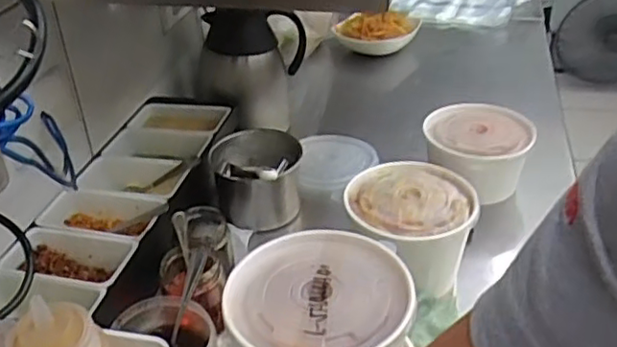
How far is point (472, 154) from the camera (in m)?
0.79
